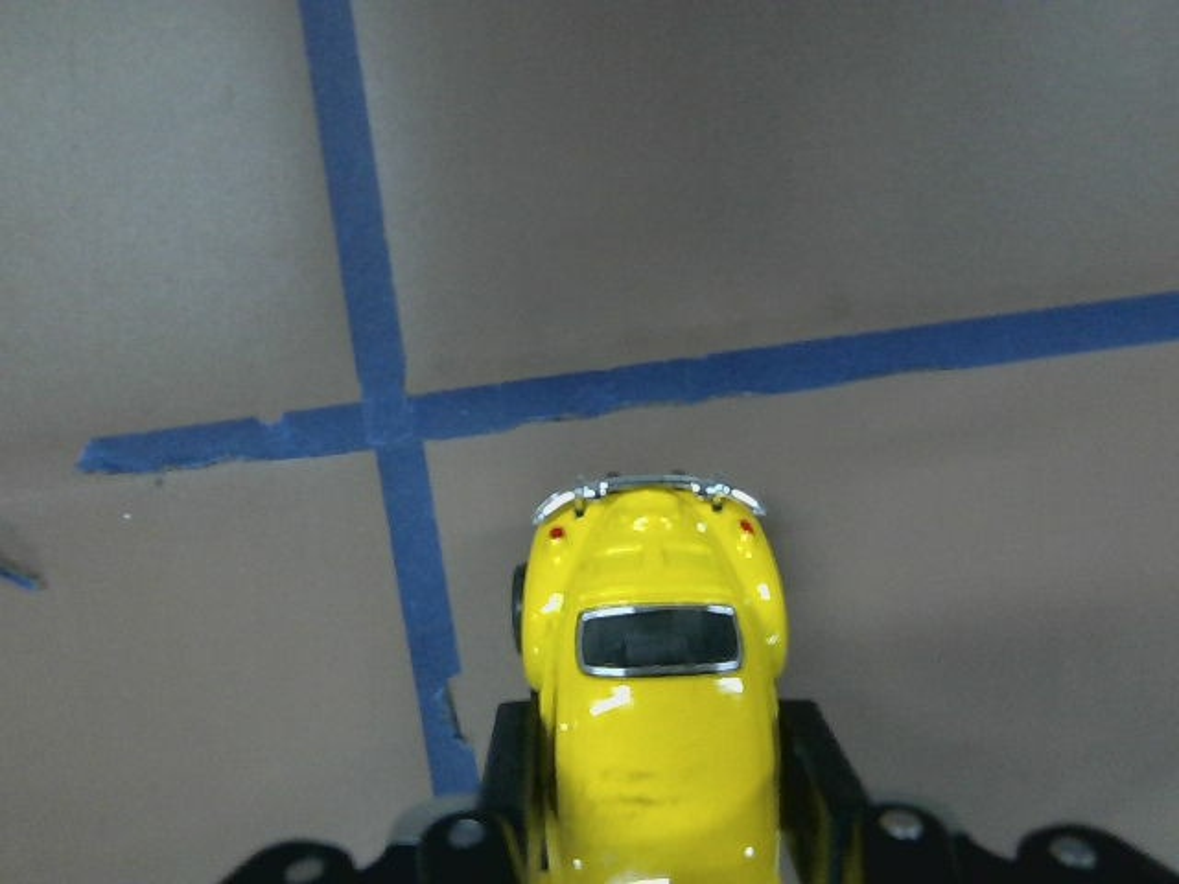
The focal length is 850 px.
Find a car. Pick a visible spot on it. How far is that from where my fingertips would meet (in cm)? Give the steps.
Where the fingertips would meet: at (658, 756), depth ~ 16.0 cm
Car: at (649, 603), depth ~ 14.4 cm
Forward = object depth - fingertip depth = 14.4 - 16.0 = -1.6 cm
Right of the fingertips ~ -0.3 cm
Down from the fingertips ~ -3.2 cm
Total distance = sqrt(forward**2 + right**2 + down**2) = sqrt((-1.6)**2 + (-0.3)**2 + (-3.2)**2) = 3.6 cm
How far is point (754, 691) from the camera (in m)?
0.14
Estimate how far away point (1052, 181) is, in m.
0.17
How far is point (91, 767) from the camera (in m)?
0.18
